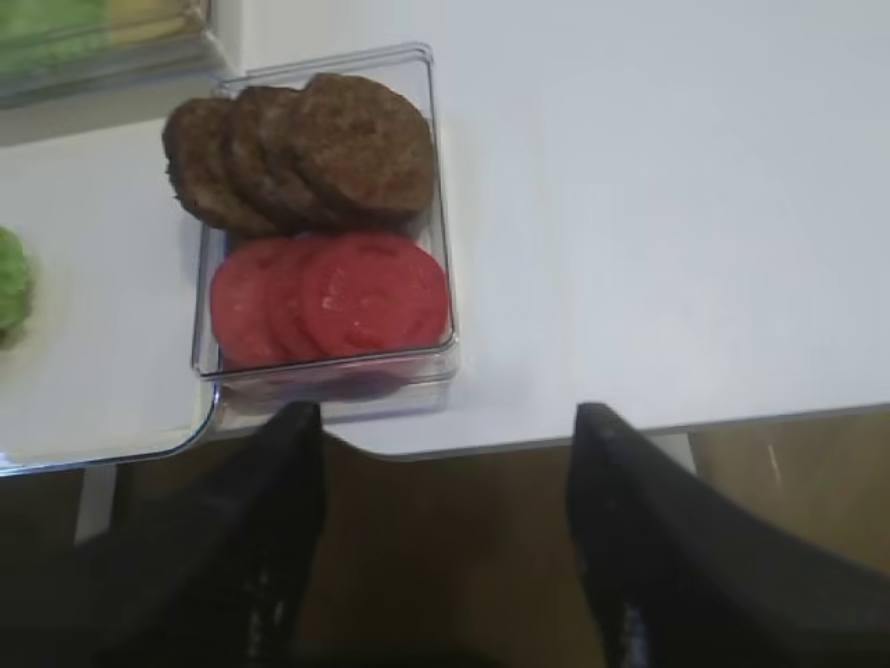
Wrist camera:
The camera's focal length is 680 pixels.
- jaw tip to the red tomato slice at x=371, y=291 distance: 24.1 cm
